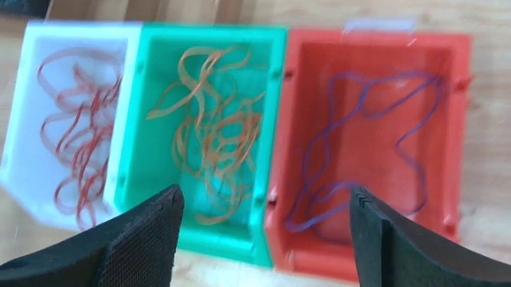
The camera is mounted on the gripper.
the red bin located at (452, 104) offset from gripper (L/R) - right by 4.4 inches
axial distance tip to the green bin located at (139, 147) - 4.3 inches
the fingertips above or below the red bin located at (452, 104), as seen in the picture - below
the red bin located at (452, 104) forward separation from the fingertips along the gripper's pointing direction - 3.6 inches
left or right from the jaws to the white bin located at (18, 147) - left
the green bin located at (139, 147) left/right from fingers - left by 4.2 inches
